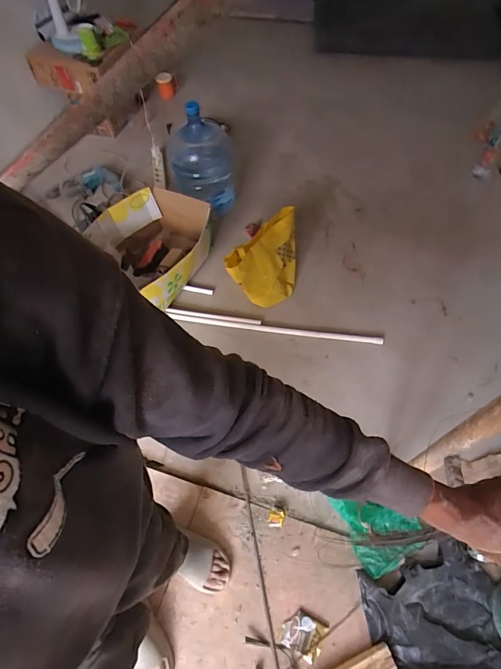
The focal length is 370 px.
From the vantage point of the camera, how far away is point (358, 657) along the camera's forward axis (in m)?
0.93

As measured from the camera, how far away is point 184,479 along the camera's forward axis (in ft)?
3.93

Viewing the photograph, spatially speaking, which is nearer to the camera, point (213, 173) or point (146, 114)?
point (213, 173)

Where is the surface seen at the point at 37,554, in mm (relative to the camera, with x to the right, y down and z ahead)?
(-117, 120, 204)

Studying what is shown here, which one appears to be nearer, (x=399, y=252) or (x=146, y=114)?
(x=399, y=252)

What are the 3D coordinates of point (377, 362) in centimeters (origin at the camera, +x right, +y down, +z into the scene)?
(46.3, 10.1, 136.1)

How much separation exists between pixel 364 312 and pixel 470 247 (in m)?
0.58

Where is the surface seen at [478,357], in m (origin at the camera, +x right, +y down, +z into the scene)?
(0.793, 0.079, 1.294)

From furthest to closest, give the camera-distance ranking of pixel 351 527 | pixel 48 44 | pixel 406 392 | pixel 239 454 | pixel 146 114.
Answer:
pixel 146 114 > pixel 48 44 > pixel 406 392 > pixel 351 527 > pixel 239 454

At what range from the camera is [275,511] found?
113.1 centimetres

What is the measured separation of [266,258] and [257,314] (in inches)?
8.71

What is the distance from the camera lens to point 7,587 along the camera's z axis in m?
0.20

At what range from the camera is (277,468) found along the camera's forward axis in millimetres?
342

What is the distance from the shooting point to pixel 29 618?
23.2 cm

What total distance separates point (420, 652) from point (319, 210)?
160.2cm

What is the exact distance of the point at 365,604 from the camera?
1.00 metres

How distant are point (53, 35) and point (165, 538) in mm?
2182

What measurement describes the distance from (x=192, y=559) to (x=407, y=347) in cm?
100.9

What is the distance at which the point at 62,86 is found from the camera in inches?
68.02

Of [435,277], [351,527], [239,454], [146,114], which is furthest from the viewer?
[146,114]

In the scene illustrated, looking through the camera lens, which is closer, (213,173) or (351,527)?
(351,527)

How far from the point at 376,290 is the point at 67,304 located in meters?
1.51

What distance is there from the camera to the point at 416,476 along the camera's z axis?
0.35 metres
